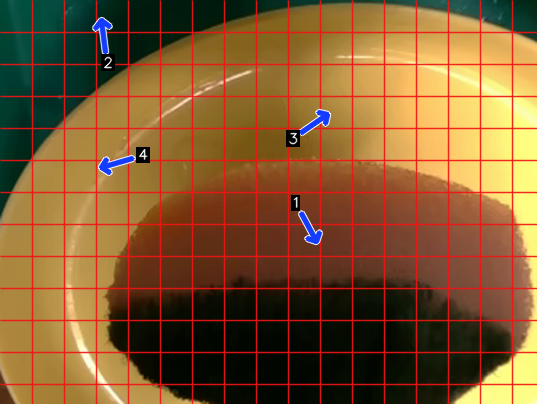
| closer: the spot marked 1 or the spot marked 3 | spot marked 1 |
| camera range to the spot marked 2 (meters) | 0.129 |
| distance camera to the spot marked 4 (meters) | 0.140 |
